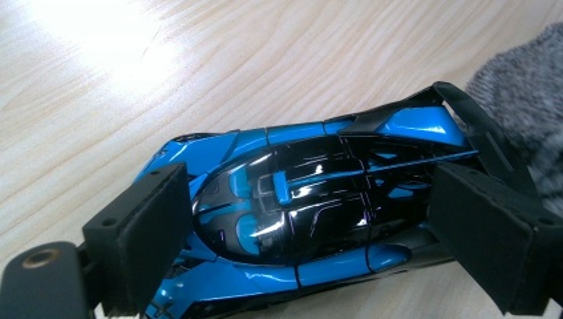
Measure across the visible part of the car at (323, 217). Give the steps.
Physical size: about 6.2 cm
Edges: (304, 124), (338, 286)
Size in the image = sqrt((338 - 304)^2 + (286 - 124)^2) = 166 px
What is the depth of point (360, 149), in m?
0.10
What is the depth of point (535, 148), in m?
0.11
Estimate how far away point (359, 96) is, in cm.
16.0
